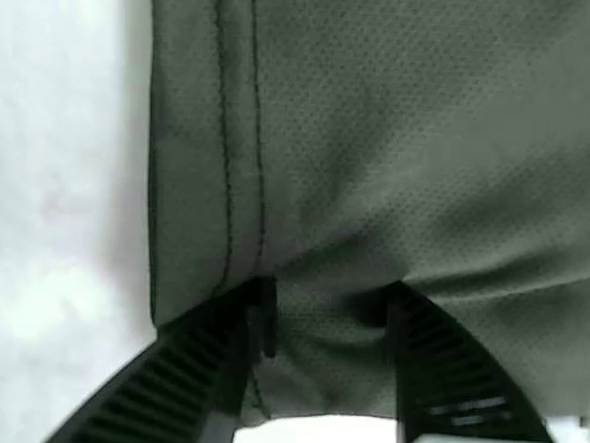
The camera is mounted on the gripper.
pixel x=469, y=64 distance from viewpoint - 0.108 m.
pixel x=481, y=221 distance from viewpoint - 0.123 m.
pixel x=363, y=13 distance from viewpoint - 0.107 m.
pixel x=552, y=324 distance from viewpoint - 0.138 m.
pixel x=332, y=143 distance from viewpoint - 0.117 m.
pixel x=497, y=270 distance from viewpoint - 0.130 m.
